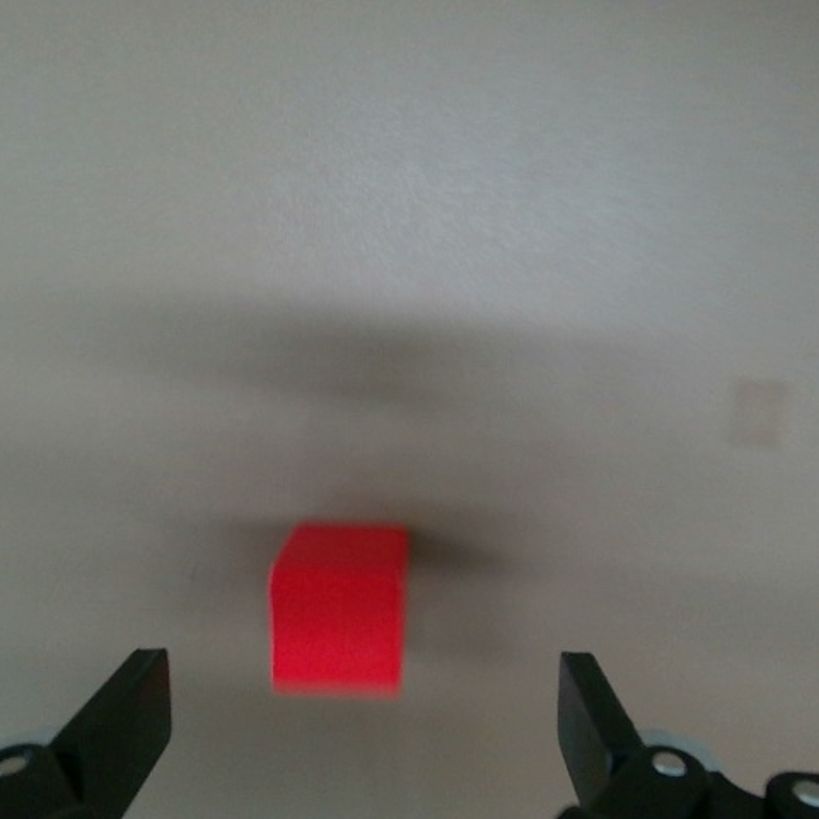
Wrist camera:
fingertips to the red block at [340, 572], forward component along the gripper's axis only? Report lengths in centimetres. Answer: Close to 7 centimetres.
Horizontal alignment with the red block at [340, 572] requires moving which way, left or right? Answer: That's left.
